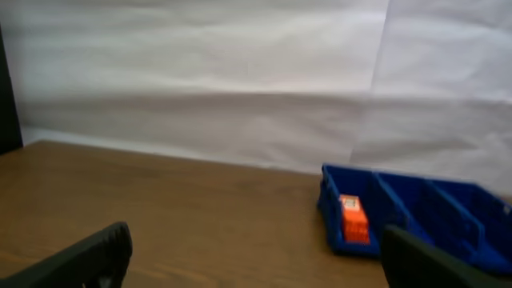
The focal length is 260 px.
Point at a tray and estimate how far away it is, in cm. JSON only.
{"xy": [448, 232], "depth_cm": 41.1}
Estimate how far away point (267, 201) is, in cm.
51.3
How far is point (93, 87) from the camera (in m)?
0.62
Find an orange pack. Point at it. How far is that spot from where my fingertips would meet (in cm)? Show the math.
Where the fingertips would meet: at (251, 240), depth ≈ 9.6 cm
Orange pack: at (353, 219), depth ≈ 40.8 cm
Forward = object depth - fingertip depth = 40.8 - 9.6 = 31.2 cm
Right of the fingertips ≈ 16.2 cm
Down from the fingertips ≈ 8.3 cm
Total distance = √(forward² + right² + down²) = √(31.2² + 16.2² + 8.3²) = 36.1 cm
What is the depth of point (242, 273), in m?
0.34
